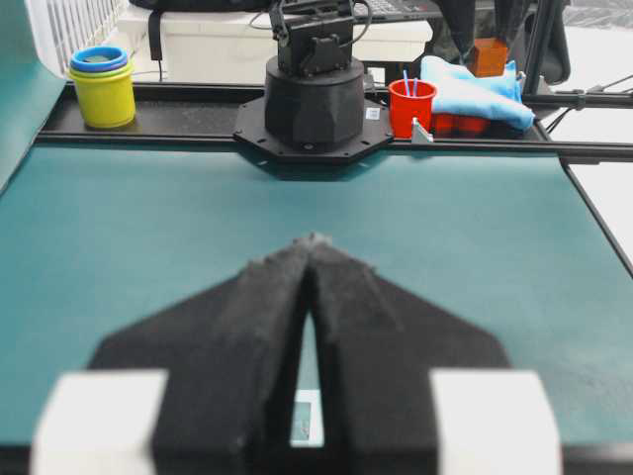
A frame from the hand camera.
how far the surface at (611, 375) from the surface at (428, 363)
49.3 cm
how far the surface at (23, 191) from the surface at (343, 455)
70.6 cm
how far the surface at (330, 82) from the surface at (322, 167)
10.0 cm
How far into the scene is the surface at (428, 363), counting from the camera?
6.4 cm
How far back from the surface at (343, 455) is the surface at (611, 375) along the optical axis?
42.9 cm
how far away is the surface at (251, 246) from the camera in this shot
61.6 cm
What distance separates the surface at (322, 167) from the camera?
74.1 cm
The surface at (23, 191) — depth?
69.0 cm
